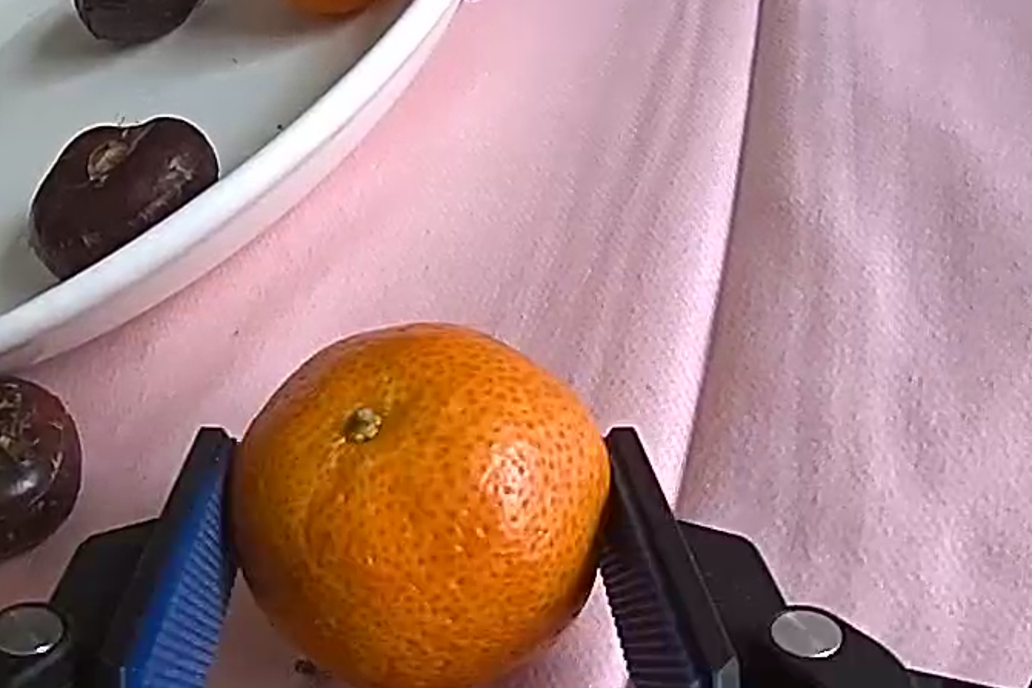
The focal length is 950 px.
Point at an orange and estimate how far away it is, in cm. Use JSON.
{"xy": [419, 508], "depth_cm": 9.4}
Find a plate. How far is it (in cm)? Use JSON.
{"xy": [399, 74], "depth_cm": 17.5}
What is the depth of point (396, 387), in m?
0.103
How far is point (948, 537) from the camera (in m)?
0.109
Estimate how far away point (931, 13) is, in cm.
17.2
